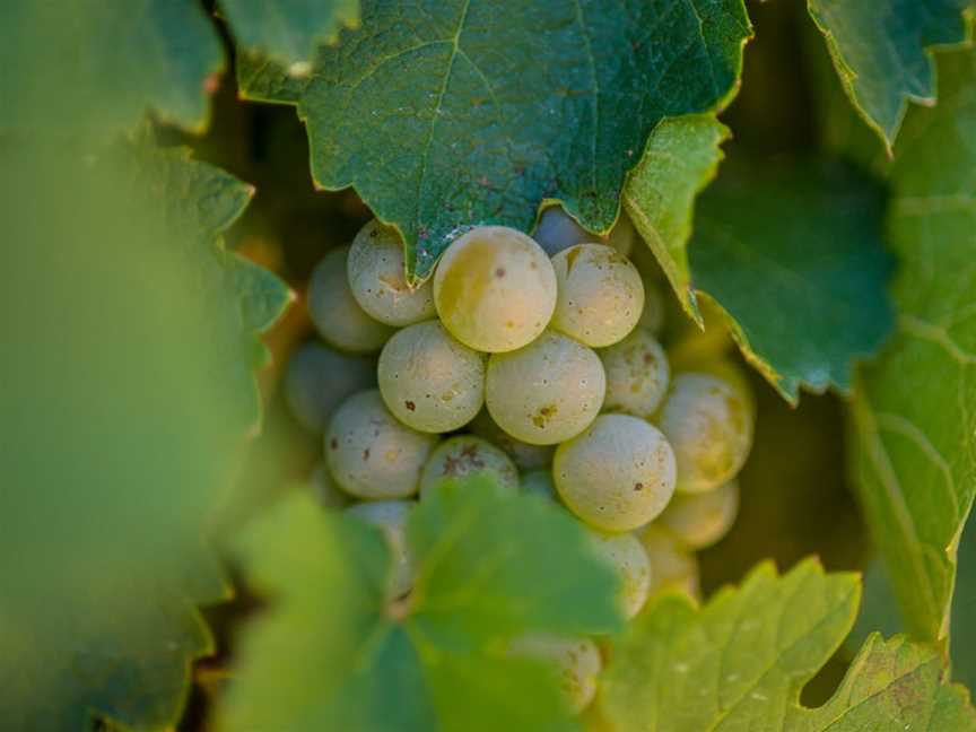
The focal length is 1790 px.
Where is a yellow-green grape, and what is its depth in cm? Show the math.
Pixel: (495, 289)
Endpoints: (485, 226), (505, 350)
Span in pixels = √((505 − 485)² + (350 − 226)²) = 126 px
Real span ≈ 1.5 cm
Distance from the camera = focal length × real span / span in pixels = 1790 × 1.5 / 126 = 21.3 cm
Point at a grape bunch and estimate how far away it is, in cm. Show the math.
Pixel: (525, 401)
Endpoints: (308, 306), (735, 489)
Span in pixels = √((735 − 308)² + (489 − 306)²) = 465 px
Real span ≈ 5.8 cm
Distance from the camera = focal length × real span / span in pixels = 1790 × 5.8 / 465 = 22.3 cm
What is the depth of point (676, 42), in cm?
22.4
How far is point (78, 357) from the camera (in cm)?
18.4
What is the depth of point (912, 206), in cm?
26.3
